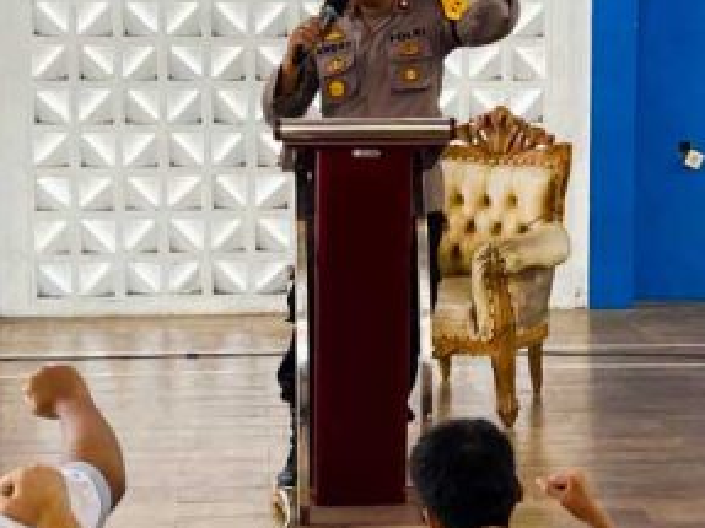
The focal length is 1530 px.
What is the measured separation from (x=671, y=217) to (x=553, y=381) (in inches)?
77.0

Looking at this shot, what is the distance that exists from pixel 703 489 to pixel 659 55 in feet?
11.2

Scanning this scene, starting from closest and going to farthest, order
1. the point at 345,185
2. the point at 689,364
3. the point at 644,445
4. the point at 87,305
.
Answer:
the point at 345,185, the point at 644,445, the point at 689,364, the point at 87,305

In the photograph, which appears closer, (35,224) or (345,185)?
(345,185)

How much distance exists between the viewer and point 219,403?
5578 millimetres

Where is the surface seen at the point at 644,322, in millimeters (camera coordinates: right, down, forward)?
(1343, 270, 7029)

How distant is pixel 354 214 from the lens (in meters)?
3.92

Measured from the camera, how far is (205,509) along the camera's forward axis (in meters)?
4.36

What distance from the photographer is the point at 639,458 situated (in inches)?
189

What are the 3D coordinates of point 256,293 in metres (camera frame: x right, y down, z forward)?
(-0.45, 0.14, 7.30)

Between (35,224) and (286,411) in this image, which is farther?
(35,224)

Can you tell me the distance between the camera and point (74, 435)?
95.4 inches

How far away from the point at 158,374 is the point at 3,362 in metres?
0.69

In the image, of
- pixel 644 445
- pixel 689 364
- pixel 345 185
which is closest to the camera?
pixel 345 185

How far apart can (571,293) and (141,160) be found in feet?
7.03

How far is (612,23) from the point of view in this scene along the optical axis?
719cm

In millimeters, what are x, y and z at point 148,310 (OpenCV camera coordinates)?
(-959, 217, 7259)

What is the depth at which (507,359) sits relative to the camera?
519cm

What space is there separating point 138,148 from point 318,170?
3.41 m

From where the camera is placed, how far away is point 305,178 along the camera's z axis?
4.00 meters

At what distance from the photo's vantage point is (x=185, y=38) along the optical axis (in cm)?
713

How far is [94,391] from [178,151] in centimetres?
178

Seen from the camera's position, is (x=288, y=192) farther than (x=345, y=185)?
Yes
